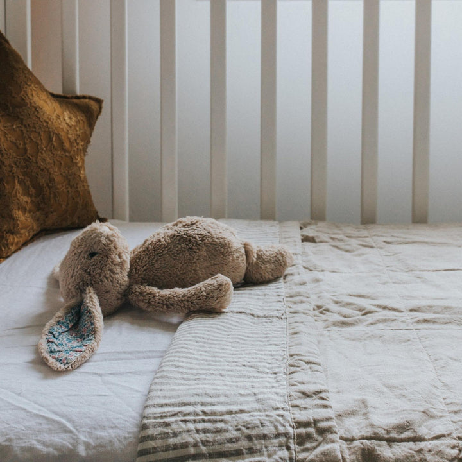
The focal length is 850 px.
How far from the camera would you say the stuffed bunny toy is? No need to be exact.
1.15 m
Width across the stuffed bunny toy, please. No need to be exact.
0.13 m
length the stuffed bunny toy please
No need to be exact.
0.33 m
